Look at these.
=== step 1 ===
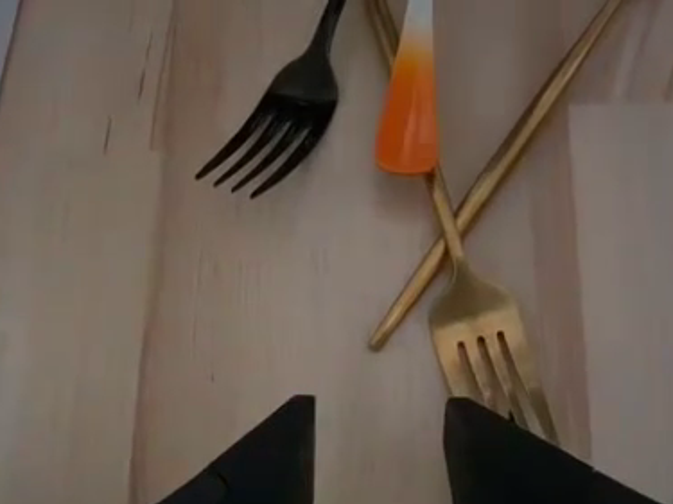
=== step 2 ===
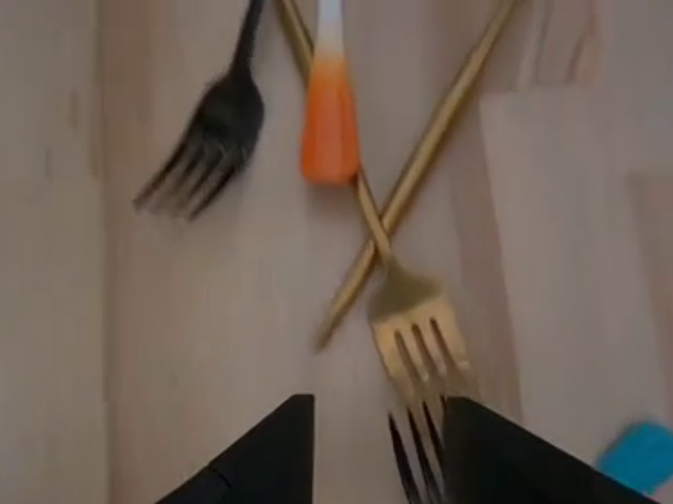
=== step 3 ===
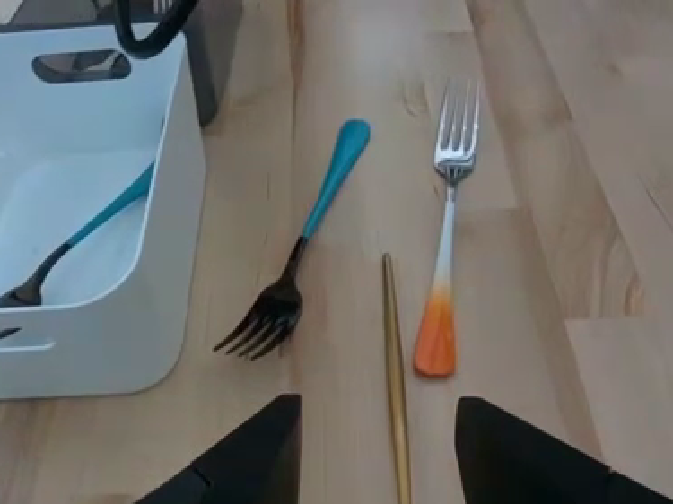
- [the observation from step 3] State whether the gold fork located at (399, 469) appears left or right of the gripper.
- Right, no doubt.
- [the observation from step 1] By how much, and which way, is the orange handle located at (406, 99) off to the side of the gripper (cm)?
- About 1.1 centimetres right, I think.
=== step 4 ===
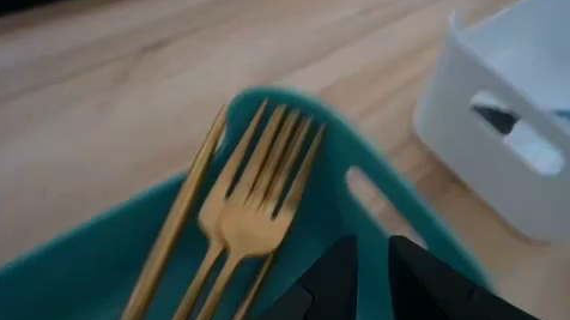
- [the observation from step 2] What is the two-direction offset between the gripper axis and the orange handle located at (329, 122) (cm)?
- Just 1.3 centimetres left and 5.4 centimetres up.
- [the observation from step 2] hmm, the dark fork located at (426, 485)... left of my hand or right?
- Right, I think.
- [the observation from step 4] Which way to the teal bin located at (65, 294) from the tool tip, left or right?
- For the teal bin located at (65, 294), it's left.
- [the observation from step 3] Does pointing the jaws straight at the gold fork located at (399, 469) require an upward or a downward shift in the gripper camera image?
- In the picture, down.
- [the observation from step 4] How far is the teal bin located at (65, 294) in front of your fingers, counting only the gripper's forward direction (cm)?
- About 2.7 centimetres along the axis.
